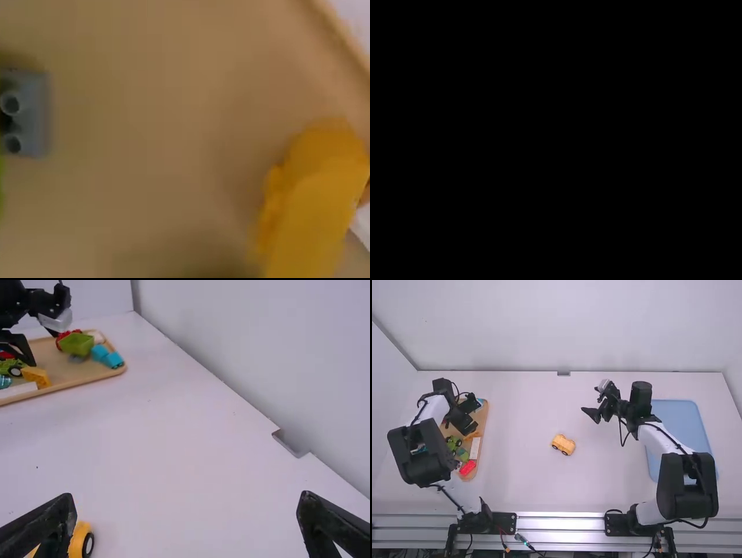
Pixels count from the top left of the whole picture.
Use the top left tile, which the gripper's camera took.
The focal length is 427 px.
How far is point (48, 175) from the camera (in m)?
0.180
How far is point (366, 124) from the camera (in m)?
0.146
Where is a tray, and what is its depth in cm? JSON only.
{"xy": [126, 60], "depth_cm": 15.5}
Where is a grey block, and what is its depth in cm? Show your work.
Pixel: (34, 116)
Edge pixels: (23, 70), (23, 156)
Apparent size = 156 − 70 = 86 px
Real size ≈ 3.4 cm
Depth = focal length × real size ÷ apparent size = 427 × 3.4 ÷ 86 = 16.9 cm
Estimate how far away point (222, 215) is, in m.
0.170
